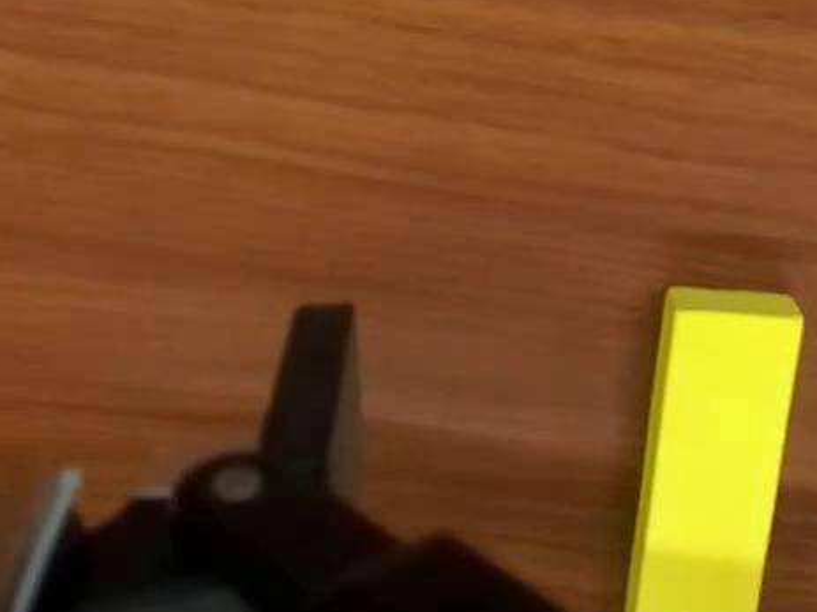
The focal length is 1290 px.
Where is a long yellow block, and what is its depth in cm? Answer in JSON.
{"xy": [733, 330], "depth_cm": 28.7}
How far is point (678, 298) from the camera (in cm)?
29.5
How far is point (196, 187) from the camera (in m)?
0.29
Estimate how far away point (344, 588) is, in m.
0.09
